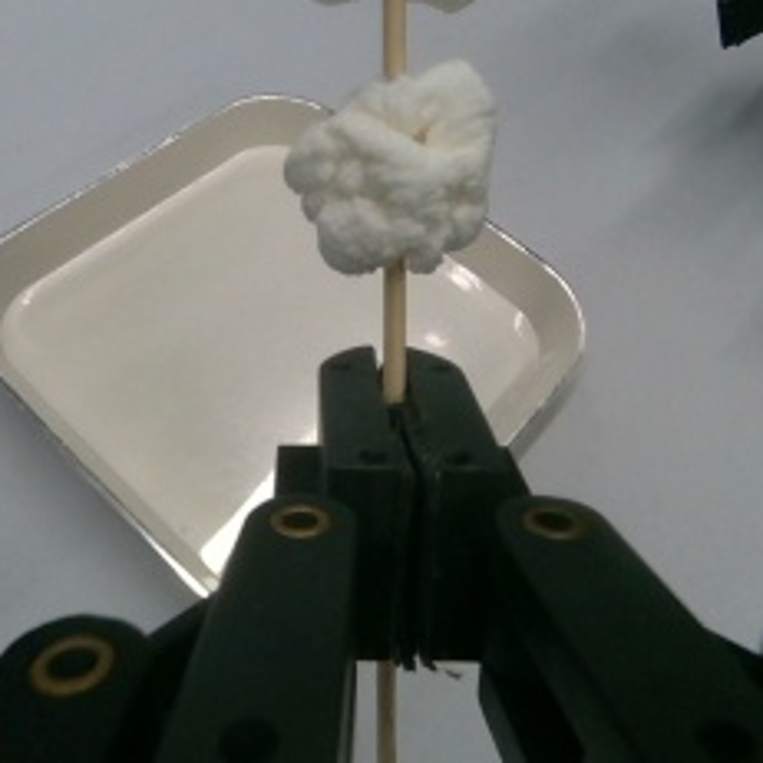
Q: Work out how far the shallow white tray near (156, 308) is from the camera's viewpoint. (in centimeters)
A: 22 cm.
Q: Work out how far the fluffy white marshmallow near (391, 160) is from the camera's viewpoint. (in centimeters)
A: 9 cm.
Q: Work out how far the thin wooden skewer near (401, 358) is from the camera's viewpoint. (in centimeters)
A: 10 cm.
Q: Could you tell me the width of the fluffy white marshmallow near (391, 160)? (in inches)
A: 1 in.
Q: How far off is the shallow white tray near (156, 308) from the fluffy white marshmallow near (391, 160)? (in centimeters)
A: 15 cm.
